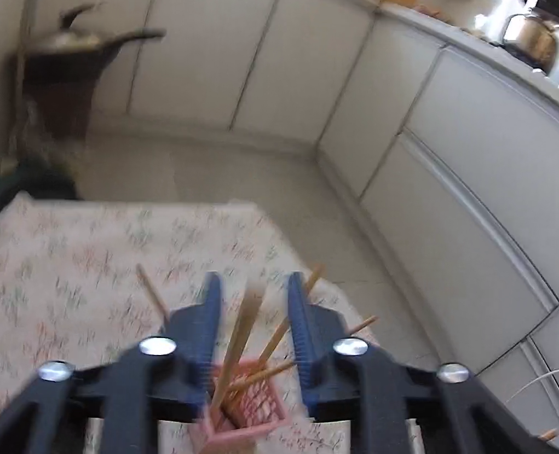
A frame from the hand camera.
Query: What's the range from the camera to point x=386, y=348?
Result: around 85 centimetres
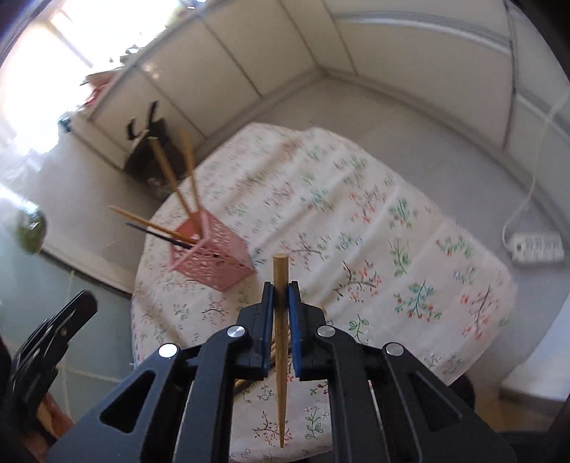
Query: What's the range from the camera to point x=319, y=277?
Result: around 26 centimetres
